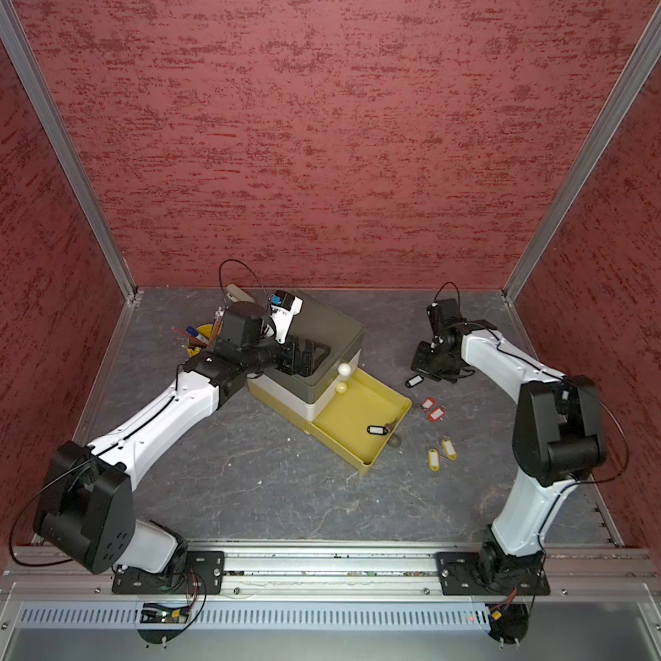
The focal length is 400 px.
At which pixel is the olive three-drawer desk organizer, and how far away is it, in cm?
(300, 399), 82.8 cm
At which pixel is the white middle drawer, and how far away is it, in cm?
(280, 390), 84.7 cm
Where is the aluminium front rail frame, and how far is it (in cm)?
(266, 586), 74.4 cm
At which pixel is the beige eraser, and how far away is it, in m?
(233, 292), 1.184 m
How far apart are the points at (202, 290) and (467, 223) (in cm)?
78.9
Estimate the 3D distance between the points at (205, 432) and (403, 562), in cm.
50.3
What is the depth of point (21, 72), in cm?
78.0
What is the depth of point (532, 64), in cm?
79.1
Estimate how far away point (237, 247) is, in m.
1.149
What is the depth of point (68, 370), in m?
0.959
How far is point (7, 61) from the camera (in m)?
0.759
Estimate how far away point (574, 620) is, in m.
0.720
